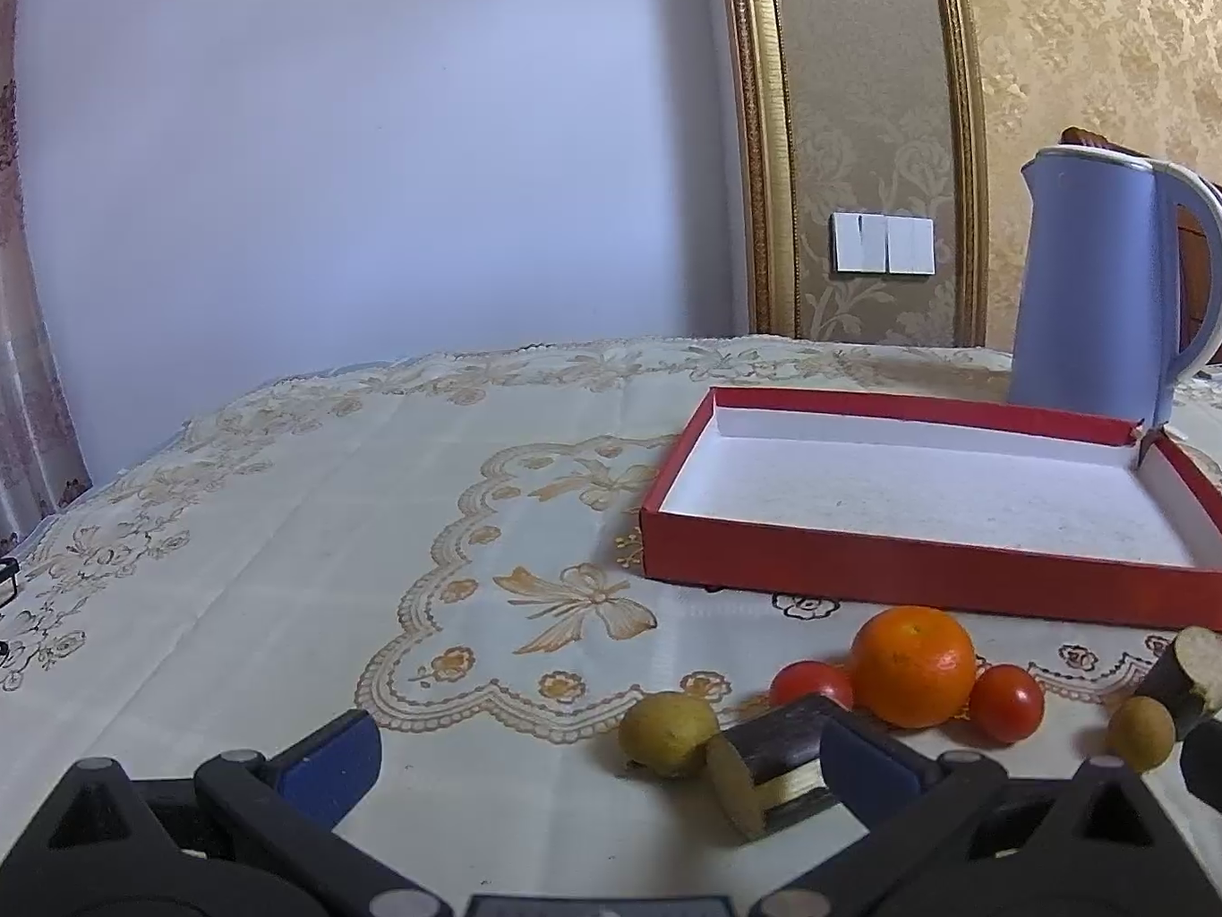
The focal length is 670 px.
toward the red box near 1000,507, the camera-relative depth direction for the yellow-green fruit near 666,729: farther
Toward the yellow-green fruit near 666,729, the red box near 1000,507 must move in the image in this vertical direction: down.
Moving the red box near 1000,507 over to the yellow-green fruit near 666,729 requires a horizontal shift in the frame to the left.
